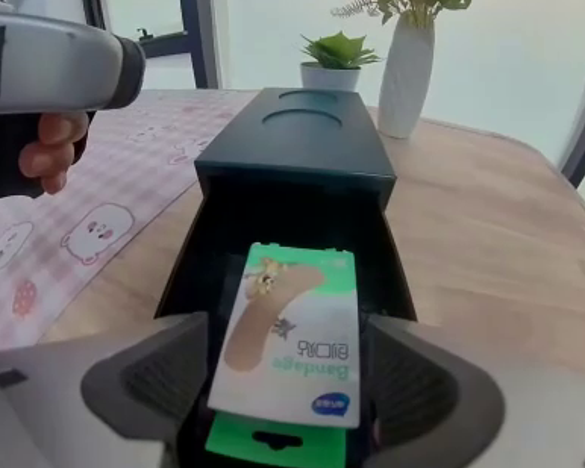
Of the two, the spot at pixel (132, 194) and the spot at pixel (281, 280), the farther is the spot at pixel (132, 194).
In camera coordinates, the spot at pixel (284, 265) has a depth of 0.15 m.
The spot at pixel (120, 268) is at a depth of 0.17 m.
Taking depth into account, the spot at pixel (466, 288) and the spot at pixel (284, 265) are 0.15 m apart.
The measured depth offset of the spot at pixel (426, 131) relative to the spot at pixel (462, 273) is 0.21 m.
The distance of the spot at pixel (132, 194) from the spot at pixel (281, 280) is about 0.22 m.
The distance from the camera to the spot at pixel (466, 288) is 0.17 m.
